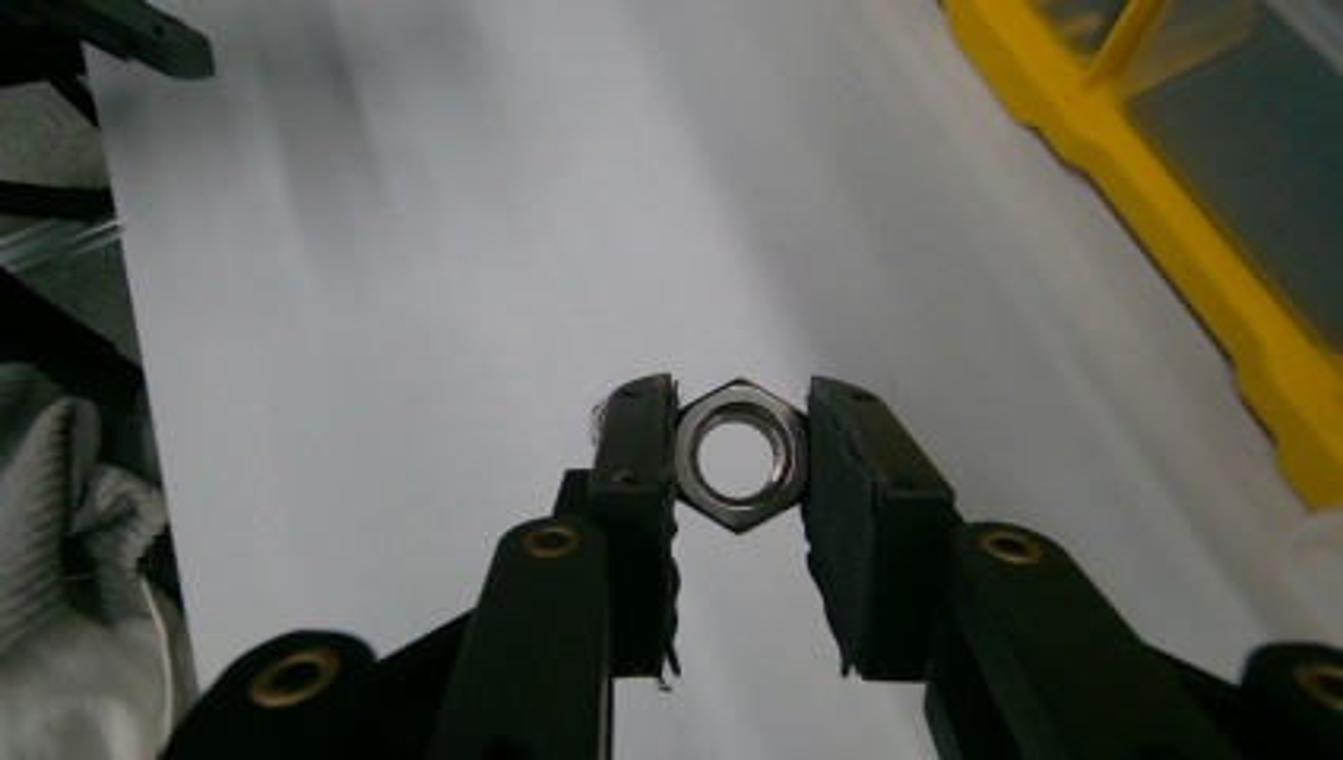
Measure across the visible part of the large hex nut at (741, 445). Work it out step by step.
Physical size ≈ 2.2 cm
Edge pixels: (741, 381), (741, 530)
Size in pixels = 530 - 381 = 149 px
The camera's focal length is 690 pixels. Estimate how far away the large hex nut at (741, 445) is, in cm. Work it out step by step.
Distance = focal length × physical size / size in pixels = 690 × 2.2 / 149 = 10.2 cm
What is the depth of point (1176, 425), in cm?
21.5
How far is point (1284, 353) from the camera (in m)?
0.198
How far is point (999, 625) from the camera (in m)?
0.058
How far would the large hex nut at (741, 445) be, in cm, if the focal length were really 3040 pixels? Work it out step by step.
Distance = focal length × physical size / size in pixels = 3040 × 2.2 / 149 = 44.9 cm
